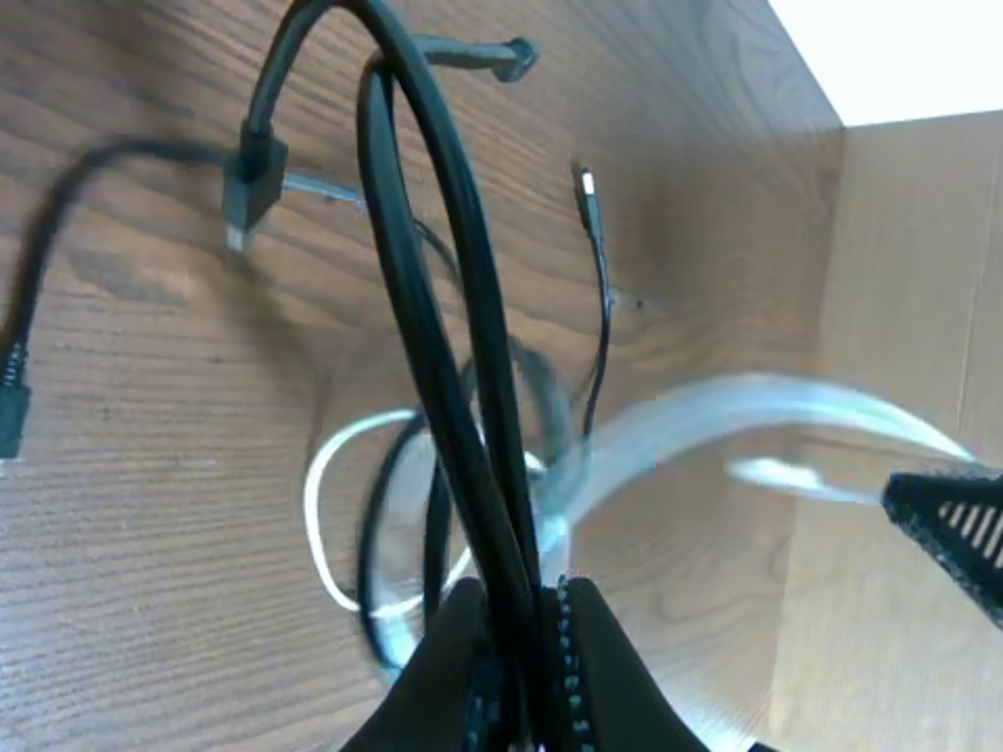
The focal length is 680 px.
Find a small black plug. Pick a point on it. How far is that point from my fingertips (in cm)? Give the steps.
Where the fingertips would meet: at (520, 617), depth ≈ 9.5 cm
Small black plug: at (255, 166), depth ≈ 24.0 cm
Ahead = object depth − fingertip depth = 24.0 − 9.5 = 14.5 cm
Right of the fingertips ≈ -9.5 cm
Down from the fingertips ≈ -10.9 cm
Total distance = √(ahead² + right² + down²) = √(14.5² + (-9.5)² + (-10.9)²) = 20.5 cm
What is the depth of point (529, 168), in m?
0.37
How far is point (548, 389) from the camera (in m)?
0.40
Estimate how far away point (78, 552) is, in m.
0.21
